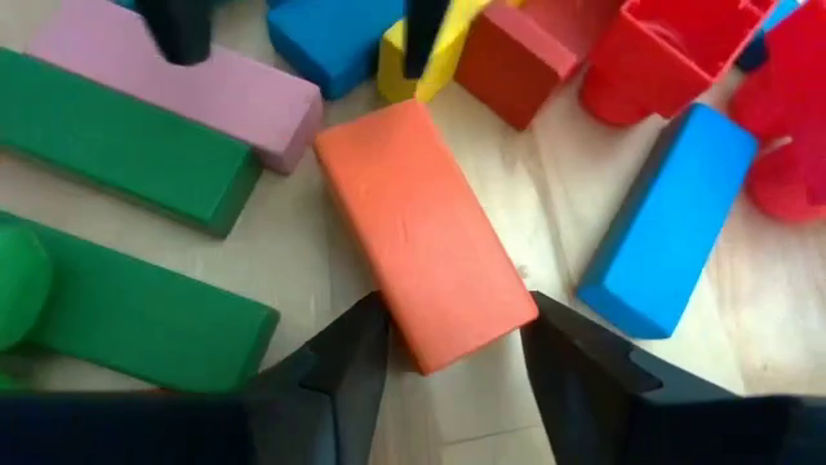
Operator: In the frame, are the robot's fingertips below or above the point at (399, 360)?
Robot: Above.
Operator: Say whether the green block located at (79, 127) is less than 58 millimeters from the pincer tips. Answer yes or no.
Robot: No.
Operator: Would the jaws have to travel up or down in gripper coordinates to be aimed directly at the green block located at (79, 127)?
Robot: Up.
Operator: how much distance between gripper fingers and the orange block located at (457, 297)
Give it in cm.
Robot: Approximately 2.0 centimeters.
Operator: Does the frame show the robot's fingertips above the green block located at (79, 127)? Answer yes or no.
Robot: No.
